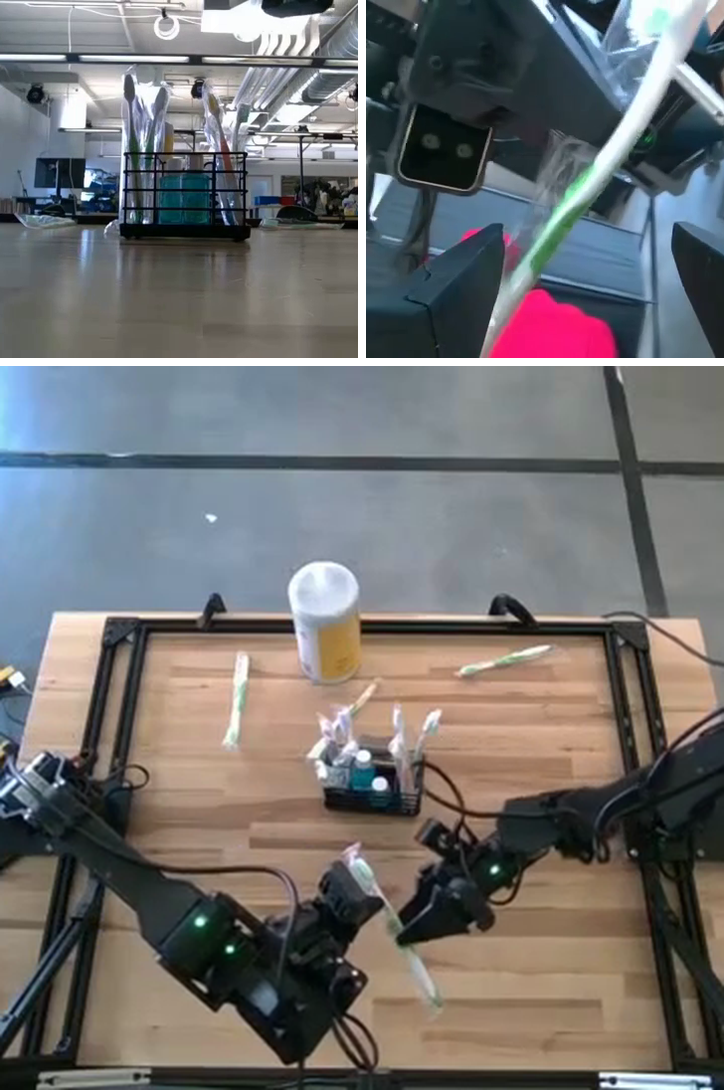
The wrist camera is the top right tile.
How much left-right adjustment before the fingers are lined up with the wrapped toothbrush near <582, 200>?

left: 0.5 centimetres

